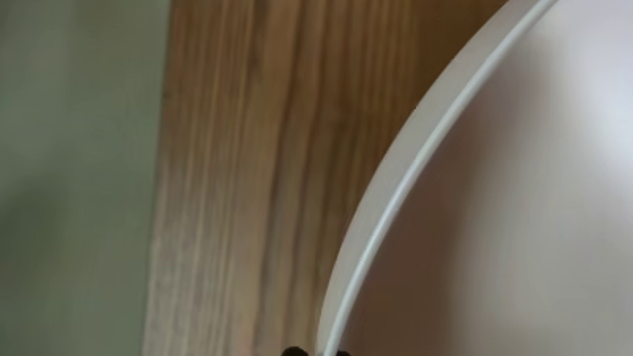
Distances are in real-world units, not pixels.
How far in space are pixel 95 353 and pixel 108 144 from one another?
49.3cm

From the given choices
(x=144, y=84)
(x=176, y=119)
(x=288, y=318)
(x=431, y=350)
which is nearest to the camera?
(x=431, y=350)

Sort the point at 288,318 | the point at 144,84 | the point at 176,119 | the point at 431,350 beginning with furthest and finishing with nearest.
the point at 144,84
the point at 176,119
the point at 288,318
the point at 431,350

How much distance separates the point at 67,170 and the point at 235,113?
1.109 m

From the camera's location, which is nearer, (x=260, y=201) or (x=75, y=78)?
(x=260, y=201)

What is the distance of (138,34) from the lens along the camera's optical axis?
126.9cm

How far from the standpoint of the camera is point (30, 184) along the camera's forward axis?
1.264 m

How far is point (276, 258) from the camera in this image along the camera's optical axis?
28.2 cm

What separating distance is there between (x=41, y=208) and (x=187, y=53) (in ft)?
3.695

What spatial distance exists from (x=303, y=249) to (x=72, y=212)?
1119mm

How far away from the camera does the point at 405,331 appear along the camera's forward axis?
10.8cm

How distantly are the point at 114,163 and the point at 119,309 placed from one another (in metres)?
0.344

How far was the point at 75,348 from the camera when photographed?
118.8cm

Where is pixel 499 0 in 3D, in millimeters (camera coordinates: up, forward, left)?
(97, 283, -100)

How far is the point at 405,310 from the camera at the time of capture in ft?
0.351

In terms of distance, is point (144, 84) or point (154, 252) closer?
point (154, 252)

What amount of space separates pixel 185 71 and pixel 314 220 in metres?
0.117

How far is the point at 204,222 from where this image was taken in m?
0.290

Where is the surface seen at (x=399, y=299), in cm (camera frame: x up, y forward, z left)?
(-2.5, 10.5, -1.7)

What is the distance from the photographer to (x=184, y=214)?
0.293m

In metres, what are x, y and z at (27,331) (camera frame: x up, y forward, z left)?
(-0.368, 1.213, 0.692)

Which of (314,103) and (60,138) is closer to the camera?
(314,103)

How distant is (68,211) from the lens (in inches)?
48.69
